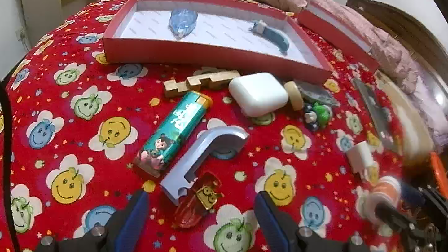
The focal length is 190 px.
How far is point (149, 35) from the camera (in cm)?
21.0
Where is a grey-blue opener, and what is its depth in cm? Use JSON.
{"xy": [205, 156], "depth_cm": 13.1}
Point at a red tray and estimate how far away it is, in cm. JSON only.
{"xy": [215, 52], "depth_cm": 17.1}
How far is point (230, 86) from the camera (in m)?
0.168
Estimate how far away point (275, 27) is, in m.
0.291
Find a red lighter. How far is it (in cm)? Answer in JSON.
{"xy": [198, 205], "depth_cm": 11.4}
